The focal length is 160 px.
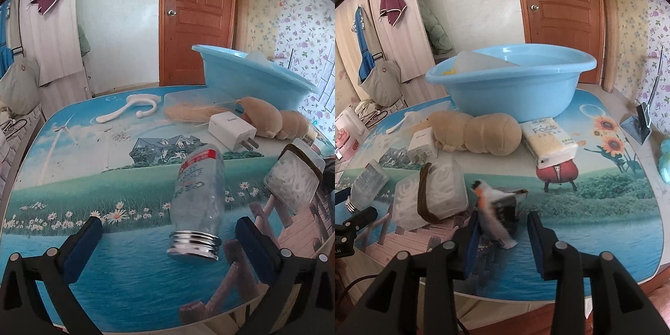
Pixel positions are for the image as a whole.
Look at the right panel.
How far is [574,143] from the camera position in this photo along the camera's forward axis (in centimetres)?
14.8

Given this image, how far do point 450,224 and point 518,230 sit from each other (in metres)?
0.062

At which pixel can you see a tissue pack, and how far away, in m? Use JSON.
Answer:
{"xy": [548, 139], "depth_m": 0.154}

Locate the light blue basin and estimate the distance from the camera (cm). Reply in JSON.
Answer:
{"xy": [512, 83], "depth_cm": 13.3}

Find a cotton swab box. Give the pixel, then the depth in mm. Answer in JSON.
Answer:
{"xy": [431, 190], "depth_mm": 123}

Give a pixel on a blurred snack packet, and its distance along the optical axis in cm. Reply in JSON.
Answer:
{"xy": [498, 206], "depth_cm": 10.5}

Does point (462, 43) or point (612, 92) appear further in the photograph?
point (612, 92)

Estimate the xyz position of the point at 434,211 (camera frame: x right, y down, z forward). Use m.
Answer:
(-0.055, 0.034, 0.115)

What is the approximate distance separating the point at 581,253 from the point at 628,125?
1.344m

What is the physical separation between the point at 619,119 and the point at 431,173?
1.406 m

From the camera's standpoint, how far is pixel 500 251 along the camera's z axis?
0.112m

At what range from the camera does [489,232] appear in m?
0.106

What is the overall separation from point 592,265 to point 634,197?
11.0cm

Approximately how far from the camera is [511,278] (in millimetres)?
97

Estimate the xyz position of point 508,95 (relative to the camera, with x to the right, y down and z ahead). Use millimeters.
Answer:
(6, -73, 150)

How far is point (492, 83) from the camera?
0.134 meters

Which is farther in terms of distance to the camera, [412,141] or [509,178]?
[412,141]

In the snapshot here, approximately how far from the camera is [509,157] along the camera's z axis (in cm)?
17.5

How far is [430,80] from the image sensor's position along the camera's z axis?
0.477ft

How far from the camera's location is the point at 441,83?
13.5 centimetres

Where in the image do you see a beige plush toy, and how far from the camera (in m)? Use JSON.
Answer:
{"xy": [478, 137], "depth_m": 0.152}
